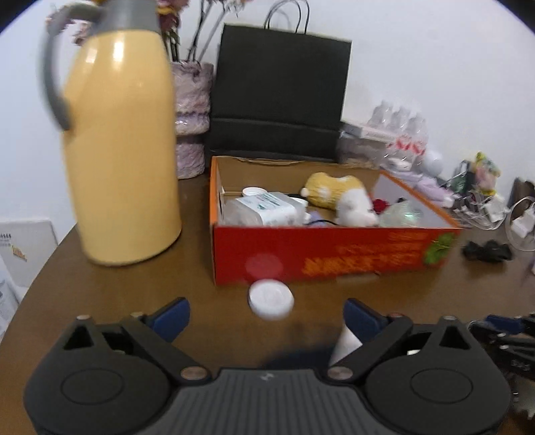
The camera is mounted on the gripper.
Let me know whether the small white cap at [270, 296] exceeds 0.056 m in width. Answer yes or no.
no

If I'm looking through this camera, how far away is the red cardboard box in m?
Looks like 0.225 m.

